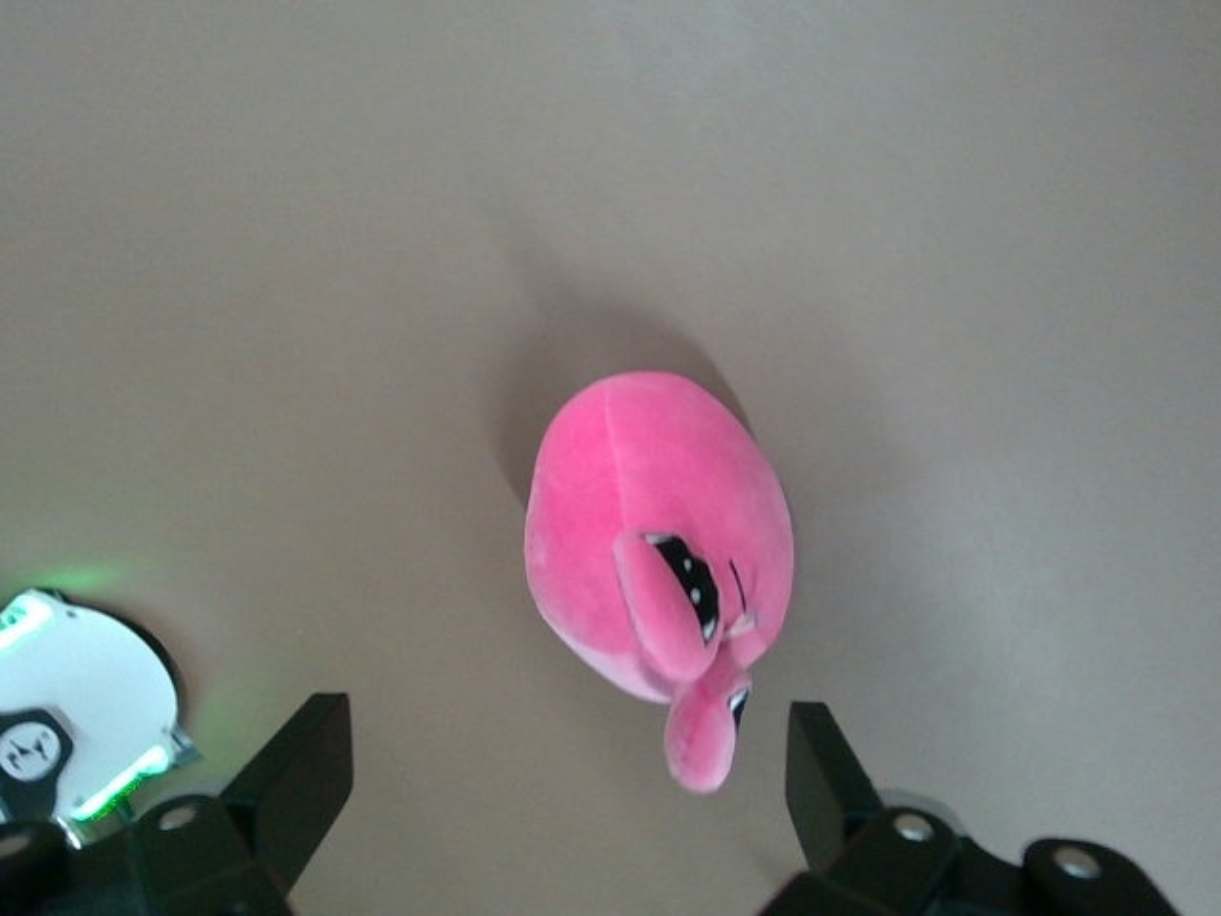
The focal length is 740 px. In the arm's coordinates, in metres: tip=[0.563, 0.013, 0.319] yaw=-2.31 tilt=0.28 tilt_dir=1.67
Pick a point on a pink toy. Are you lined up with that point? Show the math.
Pink toy: at (649, 525)
Where the gripper would land: (673, 472)
Offset right in the picture ≈ -0.008 m
Offset up in the picture ≈ -0.017 m
Picture right, in the arm's axes = (cos(yaw), sin(yaw)) = (cos(-2.31), sin(-2.31)) = (-0.674, -0.739)
Picture up, in the arm's axes = (-sin(yaw), cos(yaw)) = (0.739, -0.674)
Move = offset right × picture right + offset up × picture up = -0.008 × (-0.674, -0.739) + (-0.017) × (0.739, -0.674) = (-0.007, 0.017) m
Goal = tip + move = (0.563, 0.013) + (-0.007, 0.017) = (0.556, 0.030) m
Length of the move = √((-0.007)² + 0.017²) = 0.018 m
Lined up (within 0.02 m)? 0.018 < 0.02, so yes
